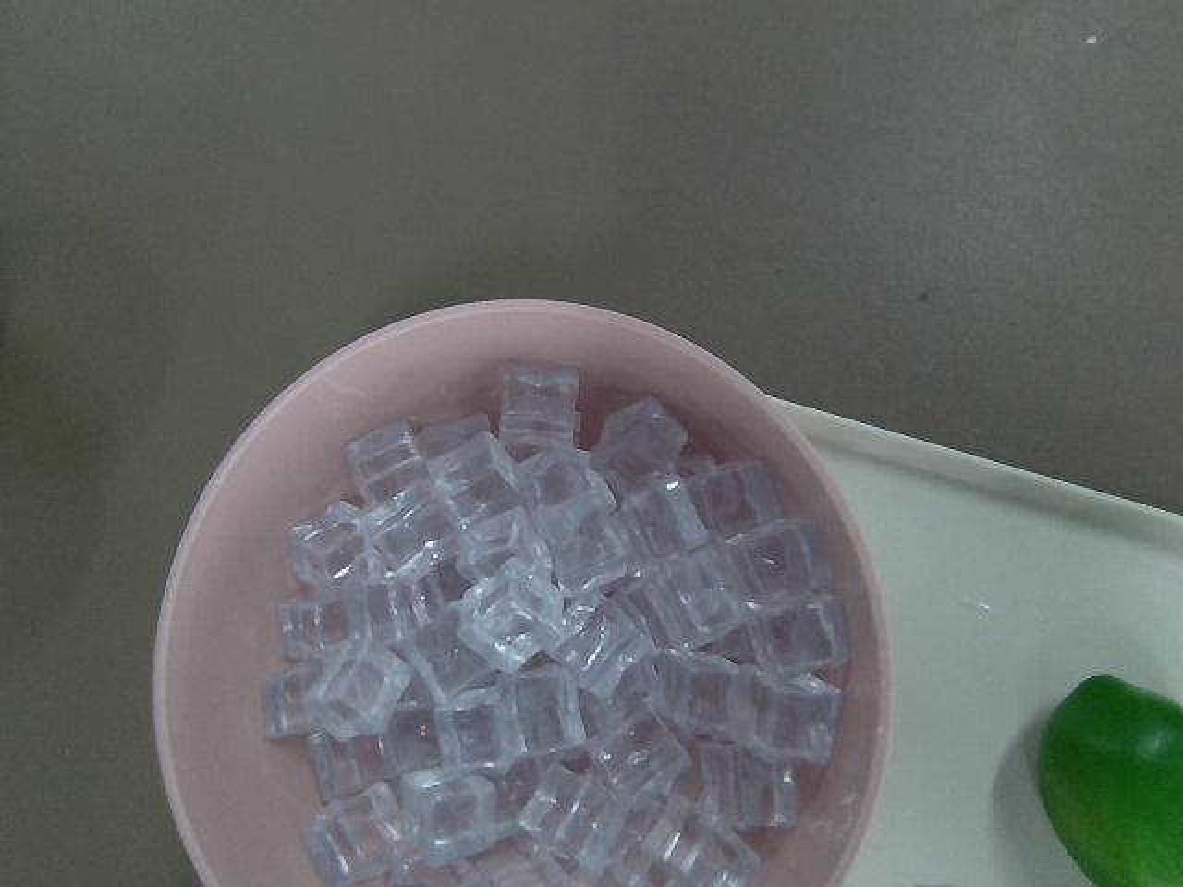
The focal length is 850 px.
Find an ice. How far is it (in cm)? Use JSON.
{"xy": [363, 679], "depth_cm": 26.5}
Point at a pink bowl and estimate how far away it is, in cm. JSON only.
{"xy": [244, 802], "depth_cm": 25.3}
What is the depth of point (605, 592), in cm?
26.6
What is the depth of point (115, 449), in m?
0.367
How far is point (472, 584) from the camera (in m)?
0.265
